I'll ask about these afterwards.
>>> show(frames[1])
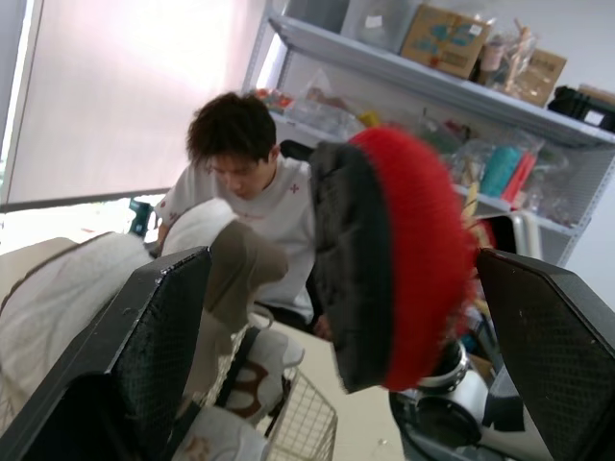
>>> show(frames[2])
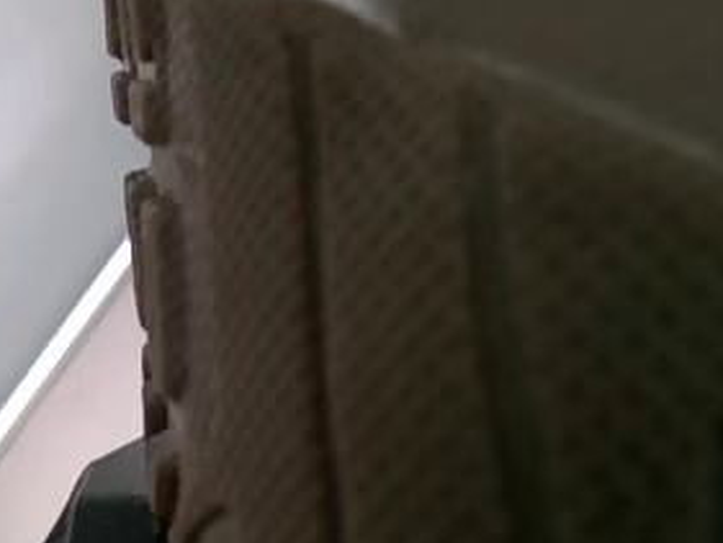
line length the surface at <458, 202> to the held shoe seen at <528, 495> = 17 mm
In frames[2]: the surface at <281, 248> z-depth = 64 mm
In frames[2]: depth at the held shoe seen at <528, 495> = 57 mm
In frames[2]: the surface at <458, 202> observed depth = 59 mm
